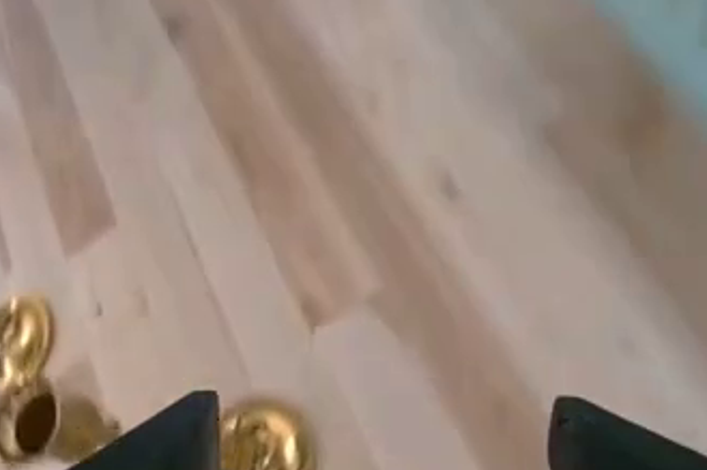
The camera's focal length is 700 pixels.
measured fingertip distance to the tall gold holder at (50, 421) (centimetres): 18
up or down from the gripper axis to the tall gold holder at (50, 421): down
